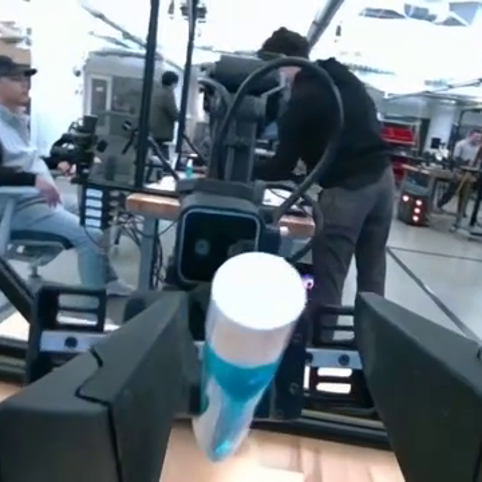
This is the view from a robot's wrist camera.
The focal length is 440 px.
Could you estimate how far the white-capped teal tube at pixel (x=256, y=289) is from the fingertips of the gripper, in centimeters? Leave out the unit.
0.8
